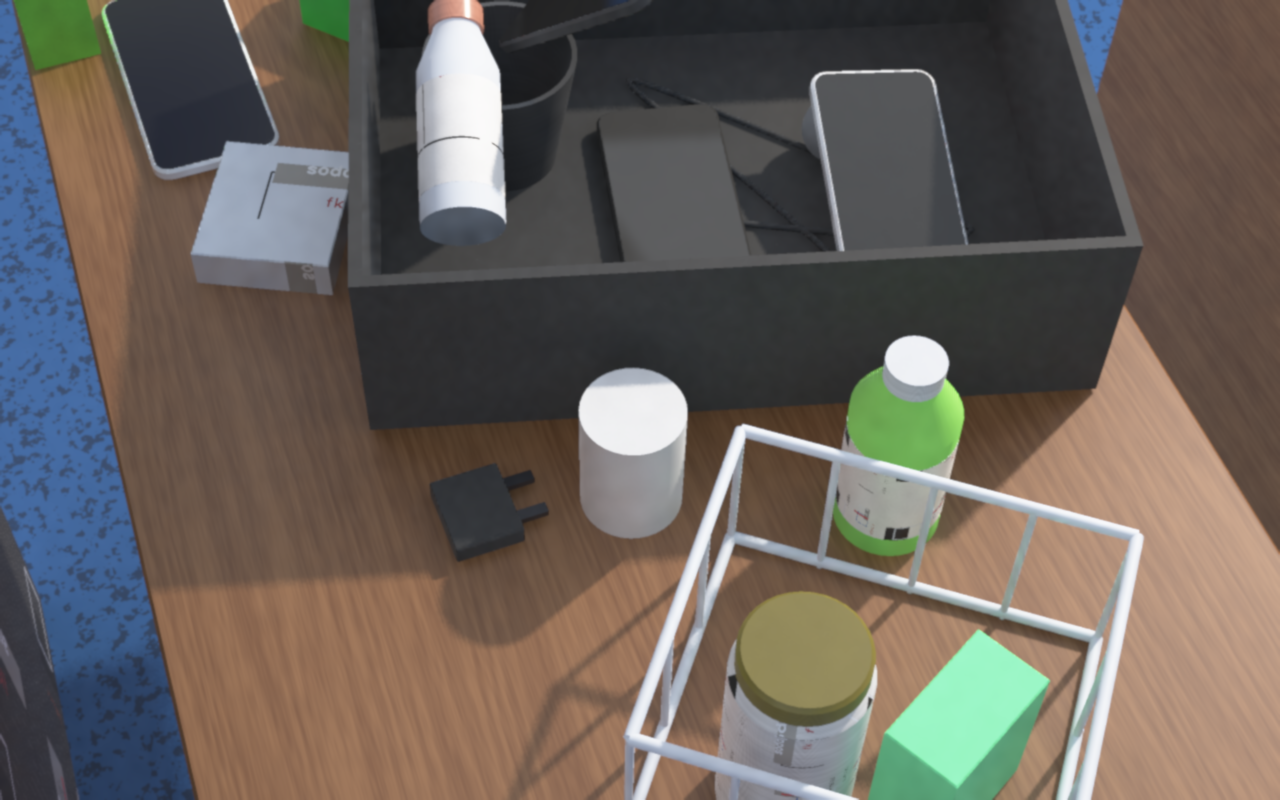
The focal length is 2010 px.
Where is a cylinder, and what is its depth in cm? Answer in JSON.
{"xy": [632, 452], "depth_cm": 98.9}
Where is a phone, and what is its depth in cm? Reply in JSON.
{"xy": [885, 160], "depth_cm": 115.3}
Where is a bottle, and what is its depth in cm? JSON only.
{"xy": [900, 434], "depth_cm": 96.9}
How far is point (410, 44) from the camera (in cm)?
125.7
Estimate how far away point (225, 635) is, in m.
1.010
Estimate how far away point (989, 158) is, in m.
1.210
